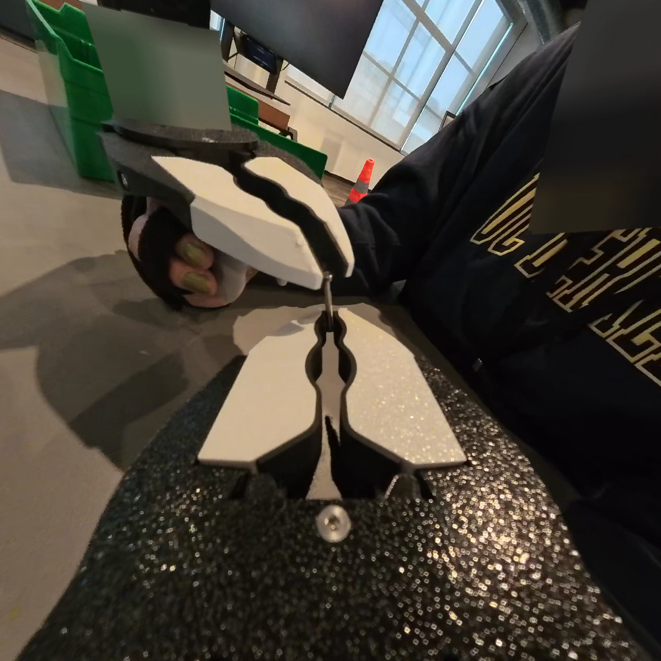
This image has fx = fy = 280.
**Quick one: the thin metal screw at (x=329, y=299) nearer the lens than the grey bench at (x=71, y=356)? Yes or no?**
Yes.

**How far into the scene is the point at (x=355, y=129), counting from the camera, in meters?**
4.012 m.

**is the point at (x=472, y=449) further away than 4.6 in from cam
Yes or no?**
No.

